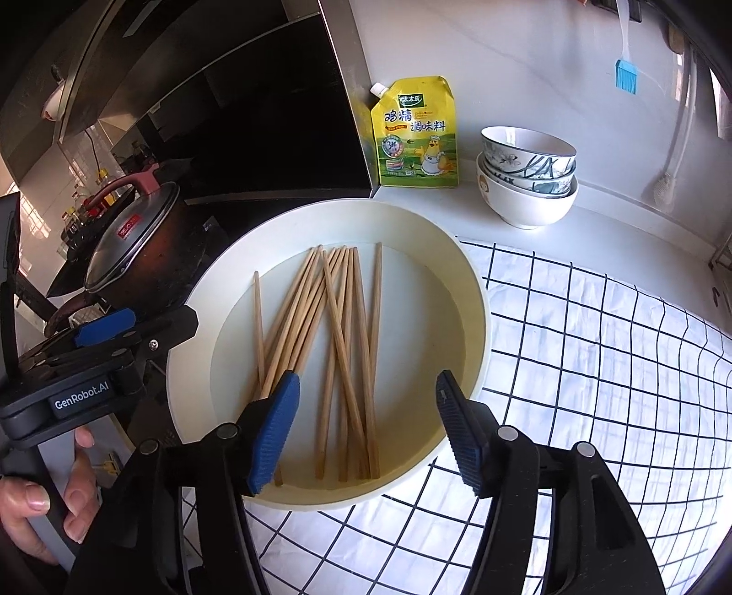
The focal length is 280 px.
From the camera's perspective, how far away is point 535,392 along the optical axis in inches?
8.50

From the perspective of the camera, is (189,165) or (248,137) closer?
(248,137)

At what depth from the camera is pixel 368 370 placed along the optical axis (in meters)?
0.237

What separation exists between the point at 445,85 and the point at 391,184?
187 mm

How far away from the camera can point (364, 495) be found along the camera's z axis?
136mm

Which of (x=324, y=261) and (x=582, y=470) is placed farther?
(x=324, y=261)

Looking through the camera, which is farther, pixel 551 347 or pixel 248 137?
pixel 248 137

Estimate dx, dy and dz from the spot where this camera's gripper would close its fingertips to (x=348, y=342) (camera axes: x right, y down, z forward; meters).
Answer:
(-0.018, -0.009, 0.126)

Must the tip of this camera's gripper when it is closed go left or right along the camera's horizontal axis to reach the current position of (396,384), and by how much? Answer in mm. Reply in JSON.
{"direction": "right", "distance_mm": 23}

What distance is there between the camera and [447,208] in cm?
37.1

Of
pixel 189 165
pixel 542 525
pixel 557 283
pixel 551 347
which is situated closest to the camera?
pixel 542 525

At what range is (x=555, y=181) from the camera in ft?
0.741

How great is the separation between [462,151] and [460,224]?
125 millimetres

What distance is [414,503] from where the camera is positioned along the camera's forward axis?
19.1 cm

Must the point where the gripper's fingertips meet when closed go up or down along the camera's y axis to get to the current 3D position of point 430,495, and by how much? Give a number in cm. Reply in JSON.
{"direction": "down", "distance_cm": 11.3}

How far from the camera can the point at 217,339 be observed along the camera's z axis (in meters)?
0.293

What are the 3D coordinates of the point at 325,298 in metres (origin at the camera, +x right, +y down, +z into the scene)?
(-0.044, -0.015, 0.287)

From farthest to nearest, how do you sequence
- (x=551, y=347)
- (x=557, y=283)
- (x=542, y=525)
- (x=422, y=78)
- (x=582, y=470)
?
(x=422, y=78) > (x=557, y=283) > (x=551, y=347) > (x=542, y=525) > (x=582, y=470)

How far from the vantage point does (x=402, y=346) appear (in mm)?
245

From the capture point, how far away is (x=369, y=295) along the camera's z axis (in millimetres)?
280

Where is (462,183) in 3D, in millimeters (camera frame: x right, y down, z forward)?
(148, -202, 391)

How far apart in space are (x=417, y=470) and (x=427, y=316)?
0.146 m

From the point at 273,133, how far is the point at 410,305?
0.351 metres

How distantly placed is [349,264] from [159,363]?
1.030 ft

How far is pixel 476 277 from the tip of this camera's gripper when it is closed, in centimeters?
12.3

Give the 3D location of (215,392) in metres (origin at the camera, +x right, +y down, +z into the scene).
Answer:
(-0.160, 0.084, 0.256)

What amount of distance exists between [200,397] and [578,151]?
568mm
